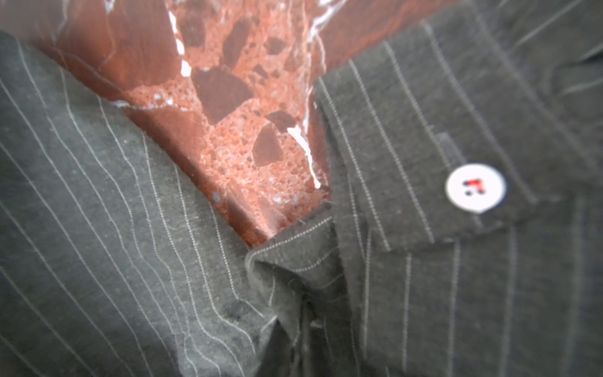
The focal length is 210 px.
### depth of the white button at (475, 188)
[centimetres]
Depth: 5.7 centimetres.

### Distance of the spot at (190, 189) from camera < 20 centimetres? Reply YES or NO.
YES

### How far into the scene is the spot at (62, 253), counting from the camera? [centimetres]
12.3 centimetres, roughly.

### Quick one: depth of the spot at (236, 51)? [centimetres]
Its depth is about 9.3 centimetres.

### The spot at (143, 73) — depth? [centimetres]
Roughly 10.9 centimetres.

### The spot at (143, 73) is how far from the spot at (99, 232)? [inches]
It comes to 3.4 inches.

